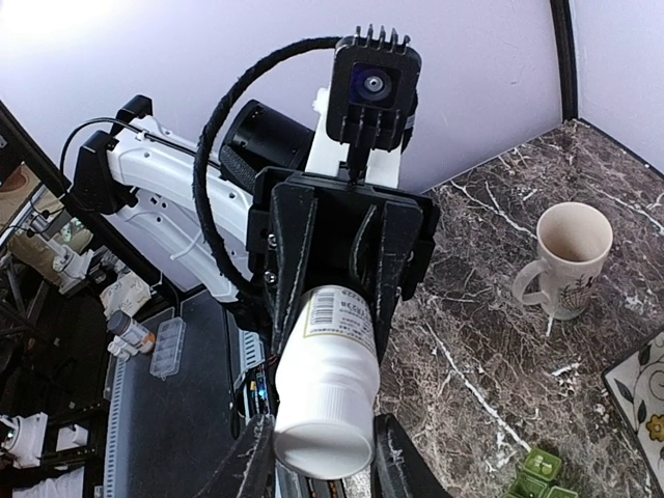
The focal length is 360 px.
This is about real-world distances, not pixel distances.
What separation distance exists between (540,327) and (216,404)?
20.24 inches

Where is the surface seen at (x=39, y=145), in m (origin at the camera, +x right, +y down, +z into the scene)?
(-0.509, -0.187, 0.482)

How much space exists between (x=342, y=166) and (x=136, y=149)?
224 millimetres

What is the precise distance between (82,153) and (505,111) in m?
0.739

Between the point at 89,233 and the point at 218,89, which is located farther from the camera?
the point at 89,233

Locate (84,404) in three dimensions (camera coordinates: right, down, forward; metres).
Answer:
(-0.559, 0.363, 0.652)

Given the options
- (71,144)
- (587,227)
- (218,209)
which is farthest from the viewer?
(71,144)

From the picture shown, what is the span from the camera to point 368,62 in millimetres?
128

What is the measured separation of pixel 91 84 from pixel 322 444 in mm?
615

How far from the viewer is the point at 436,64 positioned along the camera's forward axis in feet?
1.828

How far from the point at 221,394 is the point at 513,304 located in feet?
1.580

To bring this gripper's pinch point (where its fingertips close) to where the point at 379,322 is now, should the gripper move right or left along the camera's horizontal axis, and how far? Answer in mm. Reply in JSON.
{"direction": "right", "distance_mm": 20}

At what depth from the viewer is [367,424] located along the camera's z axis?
0.277 feet

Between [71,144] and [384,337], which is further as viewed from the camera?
[71,144]

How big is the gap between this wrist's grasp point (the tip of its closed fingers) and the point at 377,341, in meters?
0.038

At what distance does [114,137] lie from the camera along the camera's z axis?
29.4 centimetres

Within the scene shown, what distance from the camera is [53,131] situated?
476mm

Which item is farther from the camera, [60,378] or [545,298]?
[60,378]

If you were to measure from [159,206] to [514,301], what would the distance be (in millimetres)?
481

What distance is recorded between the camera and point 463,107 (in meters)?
0.619

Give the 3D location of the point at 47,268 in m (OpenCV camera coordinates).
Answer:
(-1.014, 0.069, 1.039)

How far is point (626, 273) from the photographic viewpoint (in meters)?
0.381

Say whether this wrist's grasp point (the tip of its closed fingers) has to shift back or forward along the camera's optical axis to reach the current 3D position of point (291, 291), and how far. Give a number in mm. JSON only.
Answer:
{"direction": "forward", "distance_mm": 35}

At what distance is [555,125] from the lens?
0.682 metres

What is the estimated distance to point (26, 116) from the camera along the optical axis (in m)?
0.442

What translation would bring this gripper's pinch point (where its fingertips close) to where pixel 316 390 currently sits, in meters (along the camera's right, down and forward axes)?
(-0.002, -0.015, -0.005)

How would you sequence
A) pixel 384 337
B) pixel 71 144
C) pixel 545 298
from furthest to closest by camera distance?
pixel 71 144 → pixel 545 298 → pixel 384 337
